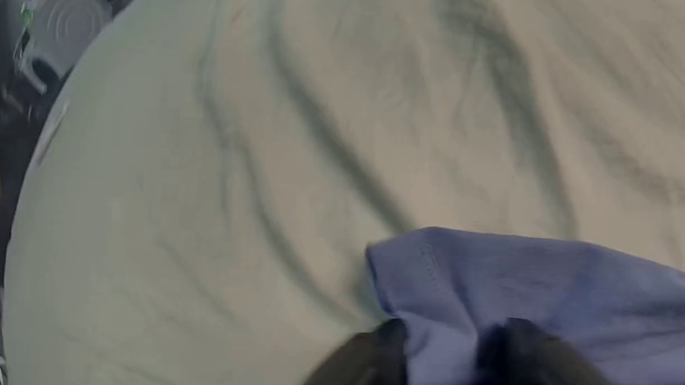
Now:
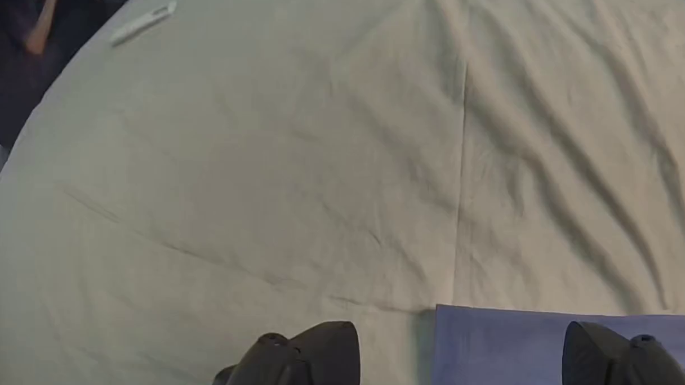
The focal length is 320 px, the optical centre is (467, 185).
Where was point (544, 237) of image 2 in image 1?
[255, 249]
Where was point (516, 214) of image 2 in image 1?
[228, 223]
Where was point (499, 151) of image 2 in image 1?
[227, 139]
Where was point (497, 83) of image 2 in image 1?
[253, 47]
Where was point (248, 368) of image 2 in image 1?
on the gripper
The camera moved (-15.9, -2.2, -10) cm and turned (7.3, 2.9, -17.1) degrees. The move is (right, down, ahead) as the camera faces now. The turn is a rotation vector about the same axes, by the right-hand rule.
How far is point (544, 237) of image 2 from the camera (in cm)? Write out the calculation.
Match in image 1: (255, 249)
Lens distortion: too large to triangulate
Estimated depth ≈ 21.4 cm
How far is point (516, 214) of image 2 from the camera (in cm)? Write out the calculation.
Match in image 1: (228, 223)
Lens distortion: too large to triangulate
Estimated depth ≈ 22.1 cm
